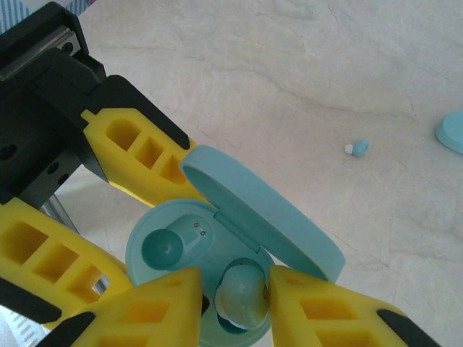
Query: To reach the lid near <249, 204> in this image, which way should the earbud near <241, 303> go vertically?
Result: Up
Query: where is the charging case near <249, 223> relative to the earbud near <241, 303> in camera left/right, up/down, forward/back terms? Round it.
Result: Right 0 centimetres; up 2 centimetres; forward 1 centimetre
